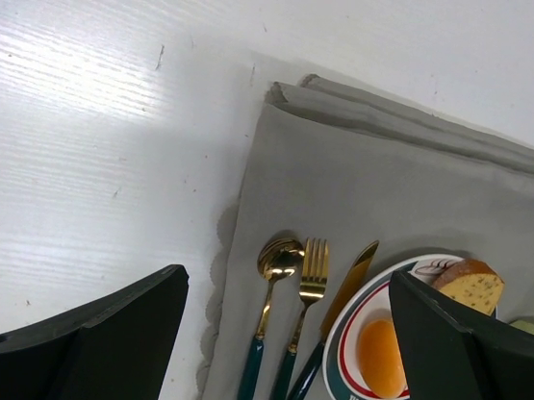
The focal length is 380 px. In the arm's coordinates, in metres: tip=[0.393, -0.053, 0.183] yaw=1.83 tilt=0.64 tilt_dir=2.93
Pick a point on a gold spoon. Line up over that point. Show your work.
Gold spoon: pixel (280, 257)
Where the gripper would land: (228, 191)
Error right in the picture ≈ 0.036 m
Error up in the picture ≈ -0.052 m
Picture right, in the arm's axes = (cos(yaw), sin(yaw)) = (cos(1.83), sin(1.83)) = (-0.256, 0.967)
Picture up, in the arm's axes = (-sin(yaw), cos(yaw)) = (-0.967, -0.256)
Move = error right * picture right + error up * picture up = 0.036 * (-0.256, 0.967) + (-0.052) * (-0.967, -0.256) = (0.041, 0.048) m
Target = tip + move = (0.393, -0.053) + (0.041, 0.048) = (0.434, -0.005) m
Distance to move = sqrt(0.041^2 + 0.048^2) = 0.063 m
Already lined up (within 0.02 m)? 0.063 >= 0.02, so no
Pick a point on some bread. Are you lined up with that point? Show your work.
Bread: pixel (470, 283)
Where the gripper would land: (228, 191)
Error right in the picture ≈ 0.209 m
Error up in the picture ≈ -0.089 m
Picture right, in the arm's axes = (cos(yaw), sin(yaw)) = (cos(1.83), sin(1.83)) = (-0.256, 0.967)
Picture up, in the arm's axes = (-sin(yaw), cos(yaw)) = (-0.967, -0.256)
Move = error right * picture right + error up * picture up = 0.209 * (-0.256, 0.967) + (-0.089) * (-0.967, -0.256) = (0.033, 0.225) m
Target = tip + move = (0.393, -0.053) + (0.033, 0.225) = (0.426, 0.172) m
Distance to move = sqrt(0.033^2 + 0.225^2) = 0.227 m
Lined up (within 0.02 m)? 0.227 >= 0.02, so no
